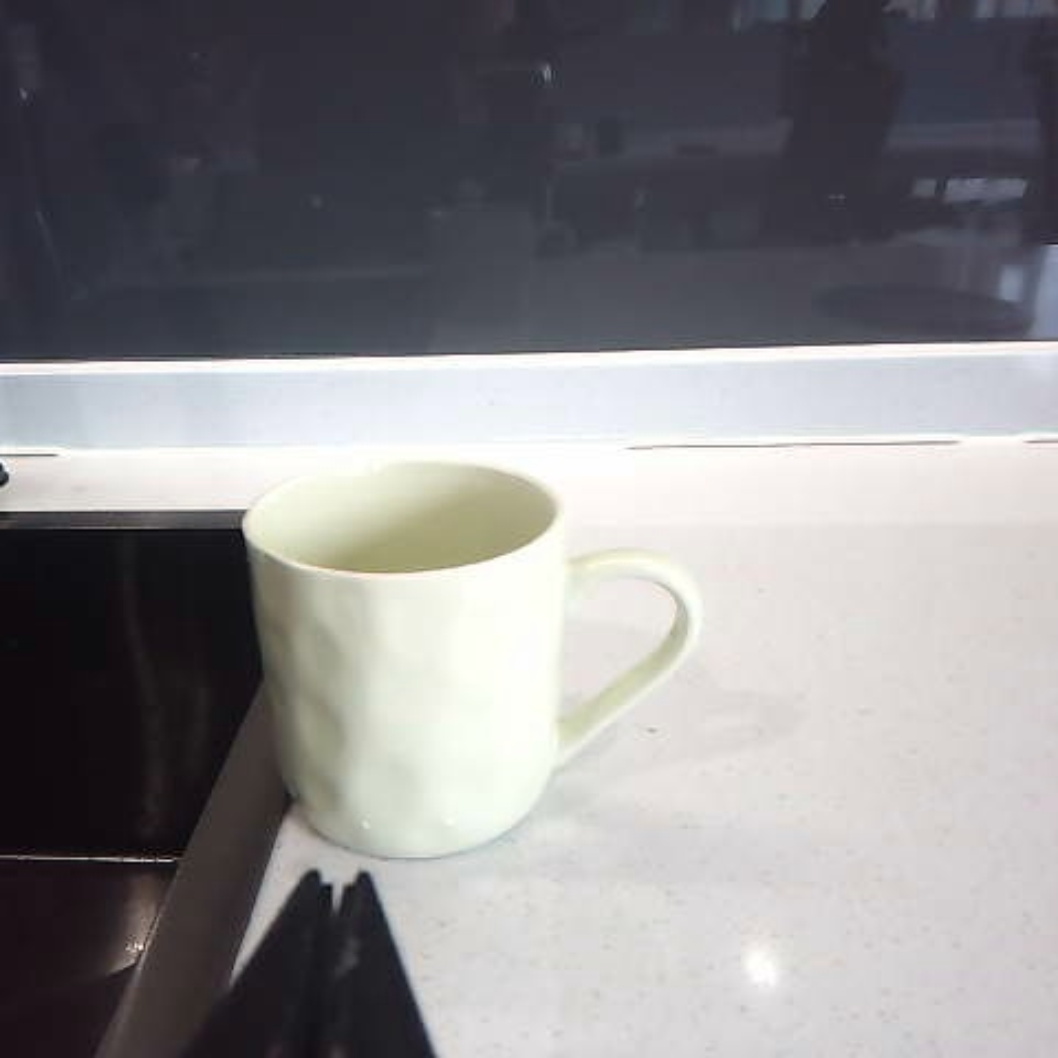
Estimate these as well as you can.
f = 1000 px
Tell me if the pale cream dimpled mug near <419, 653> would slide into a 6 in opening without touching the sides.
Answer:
yes
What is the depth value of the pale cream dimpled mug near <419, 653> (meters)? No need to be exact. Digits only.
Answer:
0.26
